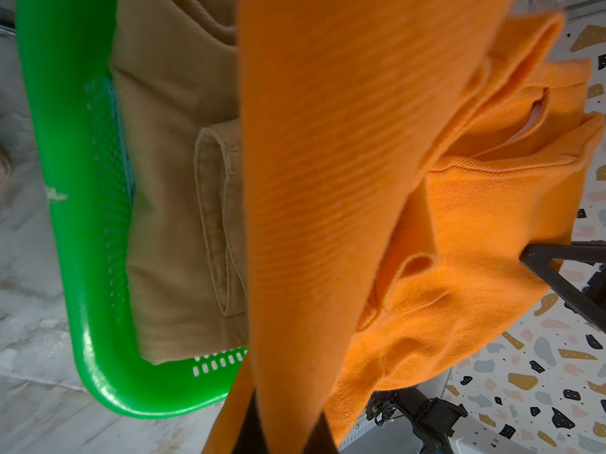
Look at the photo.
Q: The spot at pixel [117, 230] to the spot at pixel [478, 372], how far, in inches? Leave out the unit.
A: 36.8
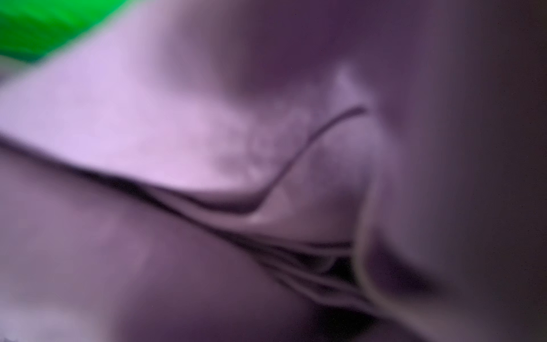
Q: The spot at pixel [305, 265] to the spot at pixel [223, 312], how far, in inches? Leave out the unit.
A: 1.4
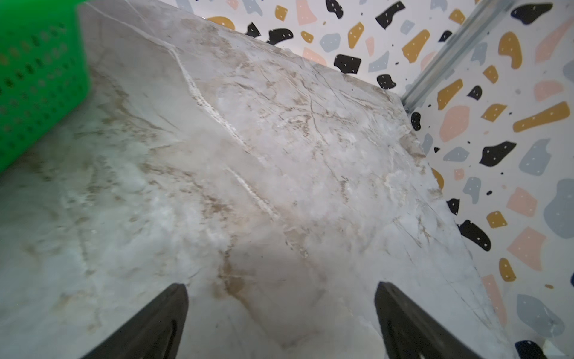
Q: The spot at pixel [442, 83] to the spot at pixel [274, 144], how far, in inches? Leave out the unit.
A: 15.4
